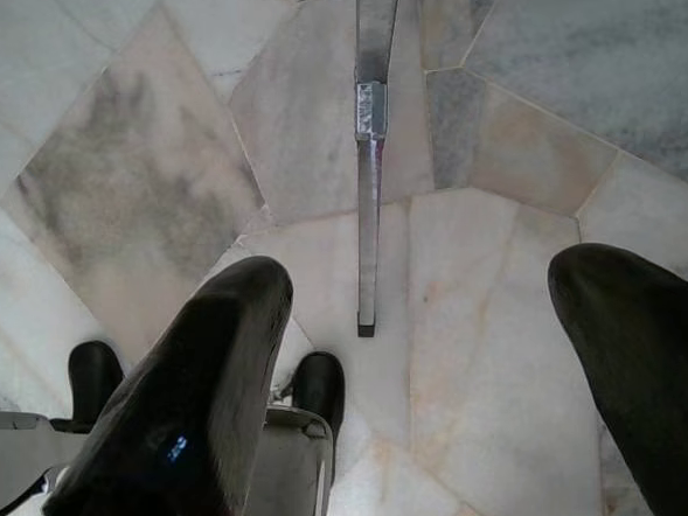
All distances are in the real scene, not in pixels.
Input: From the spot at [51, 267], how far is the spot at [424, 384]?
Output: 21.4 inches.
Input: Does the camera see the spot at [51, 267] from a shorter distance than the spot at [240, 283]? Write 1 for yes and 0 for no.
Output: 0
Input: Which is closer: the spot at [507, 98], the spot at [641, 453]?
Output: The spot at [641, 453].
Input: depth of the spot at [424, 384]
Output: 25.2 inches.
Input: Depth estimate for the spot at [526, 180], please.
Output: 25.6 inches.
Input: What's the spatial distance between the spot at [641, 453] and the spot at [240, 283]?
Output: 2.8 inches.
Input: Length of the straight line joining the spot at [507, 98] and the spot at [285, 90]?
Output: 12.2 inches.
